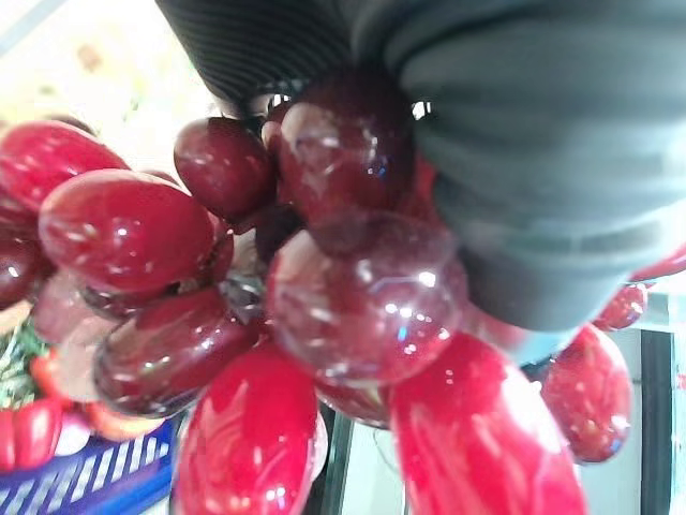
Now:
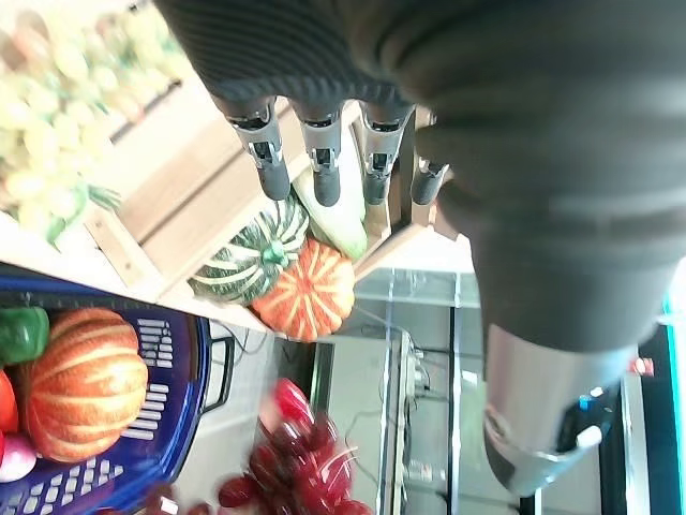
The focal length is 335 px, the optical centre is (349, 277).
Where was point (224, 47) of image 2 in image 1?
on the gripper
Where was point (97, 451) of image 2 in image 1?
hidden
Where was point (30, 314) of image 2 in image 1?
hidden
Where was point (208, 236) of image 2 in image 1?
hidden
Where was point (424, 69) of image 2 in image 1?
on the gripper
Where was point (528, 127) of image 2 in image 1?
on the gripper
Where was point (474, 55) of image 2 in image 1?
on the gripper
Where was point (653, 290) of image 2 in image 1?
on the gripper
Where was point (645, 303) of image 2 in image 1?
on the gripper
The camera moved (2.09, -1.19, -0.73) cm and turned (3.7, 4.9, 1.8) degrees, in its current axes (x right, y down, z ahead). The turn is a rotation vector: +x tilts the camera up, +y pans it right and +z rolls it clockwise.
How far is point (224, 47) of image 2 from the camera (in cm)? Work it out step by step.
Same point in image 1: it moves with the camera, so can't triangulate
Depth by eye ~ 6.0 cm
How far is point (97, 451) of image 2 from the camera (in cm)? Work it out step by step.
Same point in image 1: hidden, so can't triangulate
Depth by eye ~ 49.1 cm
